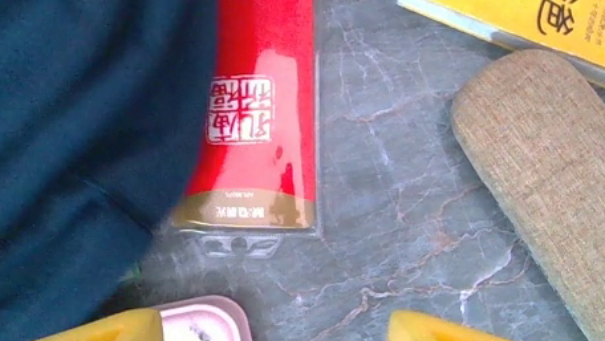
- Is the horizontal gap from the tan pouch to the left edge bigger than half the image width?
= yes
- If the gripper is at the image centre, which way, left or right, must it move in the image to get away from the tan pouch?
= left
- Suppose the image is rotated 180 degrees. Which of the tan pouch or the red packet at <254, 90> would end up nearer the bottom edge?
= the red packet
